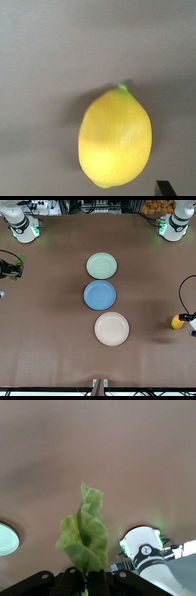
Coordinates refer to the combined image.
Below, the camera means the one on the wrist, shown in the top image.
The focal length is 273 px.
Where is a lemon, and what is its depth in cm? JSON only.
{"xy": [114, 137], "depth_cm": 21.4}
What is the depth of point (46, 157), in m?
0.288
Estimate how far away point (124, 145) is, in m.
0.216
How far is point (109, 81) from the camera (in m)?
0.266
